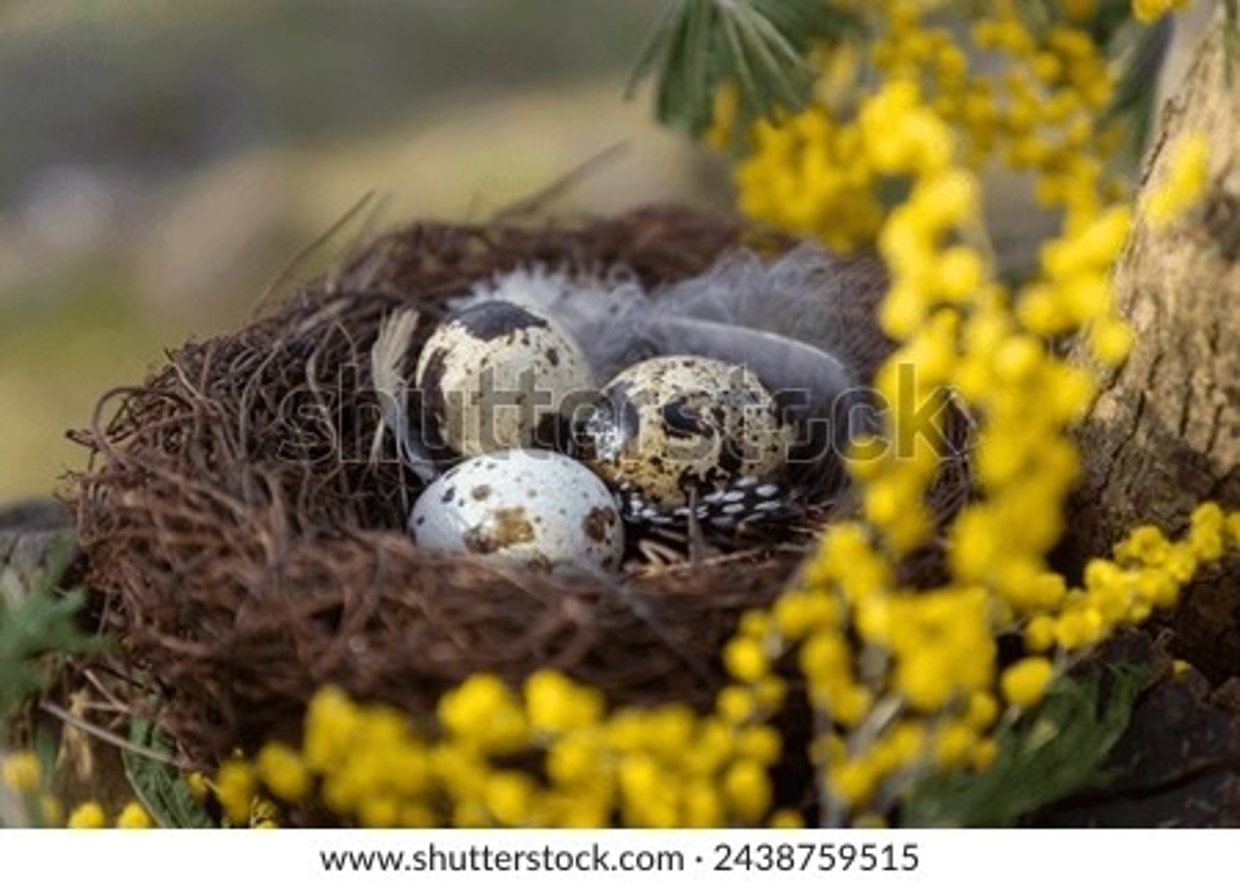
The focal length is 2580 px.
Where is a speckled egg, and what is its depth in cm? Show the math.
Pixel: (684, 430)
Opposite edges: (574, 436), (789, 425)
Apparent size = √((789 - 574)² + (436 - 425)²) = 215 px
Real size ≈ 3.2 cm
Distance from the camera = focal length × real size / apparent size = 2580 × 3.2 / 215 = 38.4 cm
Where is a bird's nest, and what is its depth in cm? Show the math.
Pixel: (321, 524)
Opposite edges: (89, 549), (957, 475)
Apparent size = √((957 - 89)² + (549 - 475)²) = 871 px
Real size ≈ 11.9 cm
Distance from the camera = focal length × real size / apparent size = 2580 × 11.9 / 871 = 35.2 cm
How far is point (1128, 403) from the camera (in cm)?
37.4
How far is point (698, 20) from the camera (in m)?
0.455
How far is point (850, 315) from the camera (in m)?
0.427
